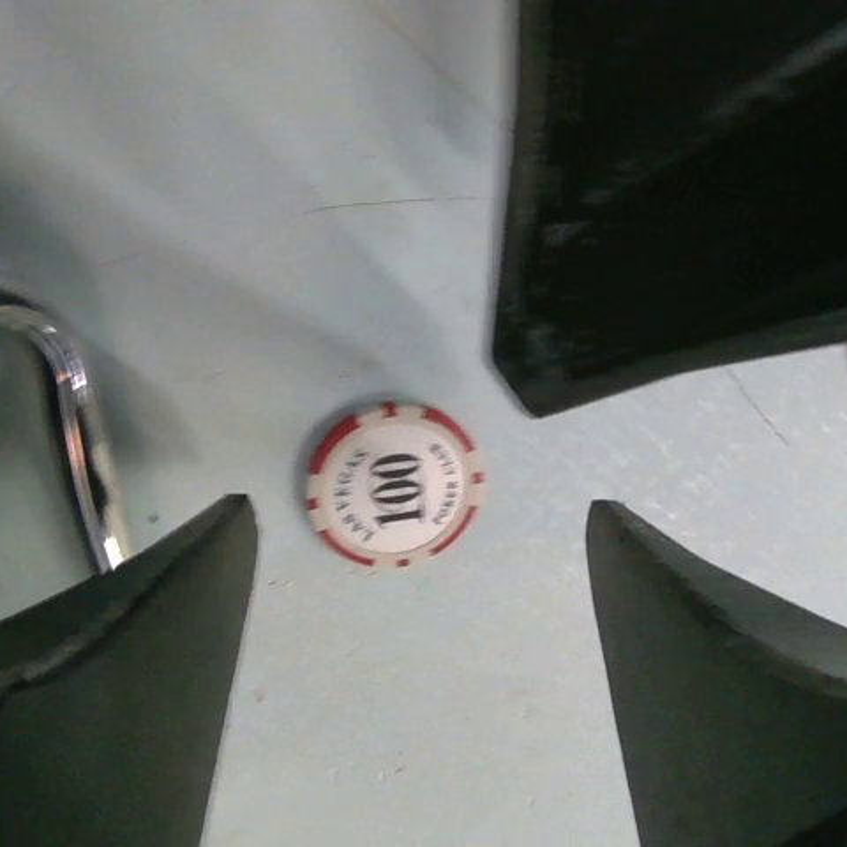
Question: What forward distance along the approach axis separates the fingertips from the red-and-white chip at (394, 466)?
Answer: 0.8 inches.

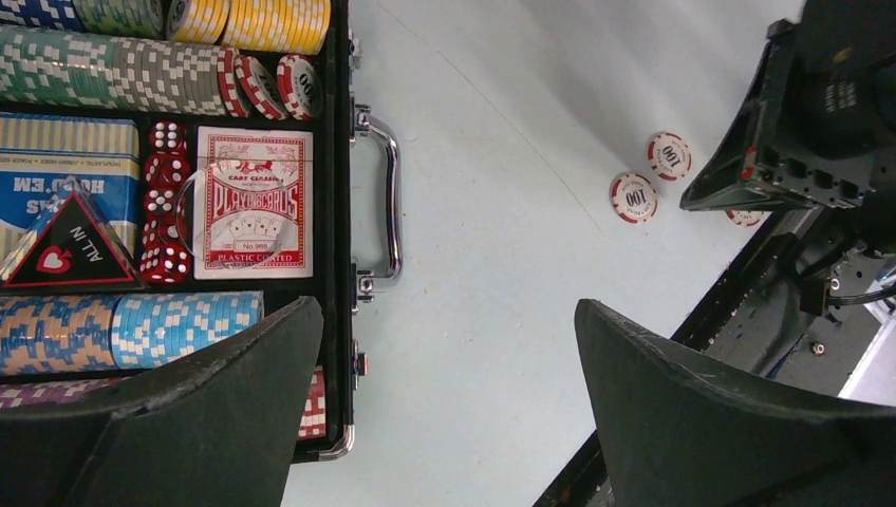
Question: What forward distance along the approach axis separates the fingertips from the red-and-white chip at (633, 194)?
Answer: 7.2 inches.

